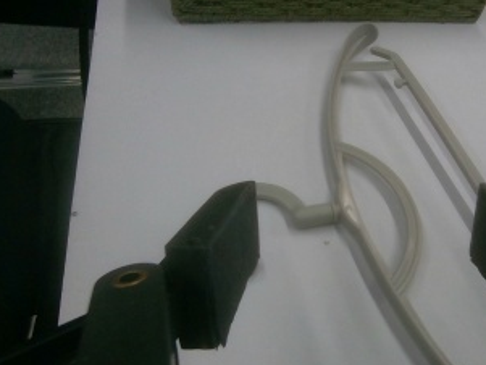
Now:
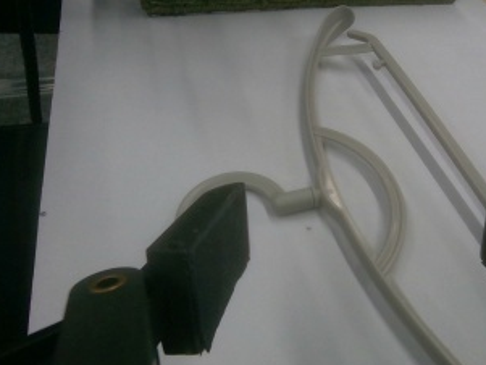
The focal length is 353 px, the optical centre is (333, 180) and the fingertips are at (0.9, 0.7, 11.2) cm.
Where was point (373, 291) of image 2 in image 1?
[387, 309]
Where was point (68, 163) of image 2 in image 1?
[99, 165]
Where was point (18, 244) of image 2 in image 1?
[50, 242]
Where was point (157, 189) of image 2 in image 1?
[181, 195]
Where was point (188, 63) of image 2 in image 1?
[214, 72]
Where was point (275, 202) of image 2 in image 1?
[295, 215]
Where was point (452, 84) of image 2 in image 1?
[471, 105]
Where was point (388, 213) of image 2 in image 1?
[404, 233]
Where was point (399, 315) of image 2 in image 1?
[412, 335]
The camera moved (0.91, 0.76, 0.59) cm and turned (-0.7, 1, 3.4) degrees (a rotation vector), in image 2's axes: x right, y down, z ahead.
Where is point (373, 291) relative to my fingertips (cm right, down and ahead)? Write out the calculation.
Match in image 1: (387, 309)
Lens distortion: small
Corrected for the turn = (387, 309) rotated by (0.7, -1, -3.4) degrees = (388, 301)
Parallax in x = 388 − 373 = 15 px
Pixels from centre = 388 − 333 = 55 px
Depth = (focal length × move right − pixels from centre × move ahead) / parallax = (353 × 0.91 − 55 × 0.59) / 15 = (321.23 − 32.45) / 15 = 288.78 / 15 = 19.3 cm
Right of the camera = (x − centre x) × depth / focal length = (373 − 333) × 19.3 / 353 = 2.2 cm
Down from the camera = (y − centre y) × depth / focal length = (291 − 180) × 19.3 / 353 = 6.1 cm
From the fingertips = (right, down, depth) − fingertips = (2.2, 6.1, 19.3) − (0.9, 0.7, 11.2) = (1.3, 5.4, 8.1) cm
If I closed now, would that point be between the fingertips? no
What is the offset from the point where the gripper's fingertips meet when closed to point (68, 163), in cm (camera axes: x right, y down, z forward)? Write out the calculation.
Match in image 1: (99, 165)
Lens distortion: small
Corrected for the turn = (99, 165) rotated by (0.7, -1, -3.4) degrees = (89, 175)
Parallax in x = 89 − 68 = 21 px
Pixels from centre = 89 − 333 = -244 px
Depth = (focal length × move right − pixels from centre × move ahead) / parallax = (353 × 0.91 − (-244) × 0.59) / 21 = (321.23 − (-143.96)) / 21 = 465.19 / 21 = 22.2 cm
Right of the camera ≈ -16.9 cm
Down from the camera ≈ -1.1 cm
From the fingertips = (right, down, depth) − fingertips = (-16.9, -1.1, 22.2) − (0.9, 0.7, 11.2) = (-17.8, -1.8, 11.0) cm
If I closed now, would that point be between the fingertips? no
